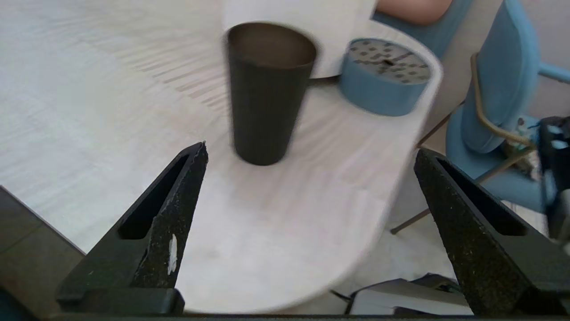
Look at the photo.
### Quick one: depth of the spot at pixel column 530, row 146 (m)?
0.740m

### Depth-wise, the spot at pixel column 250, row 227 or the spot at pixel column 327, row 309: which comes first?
the spot at pixel column 250, row 227

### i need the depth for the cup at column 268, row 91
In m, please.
0.225m

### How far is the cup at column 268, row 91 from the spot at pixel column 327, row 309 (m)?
0.835m

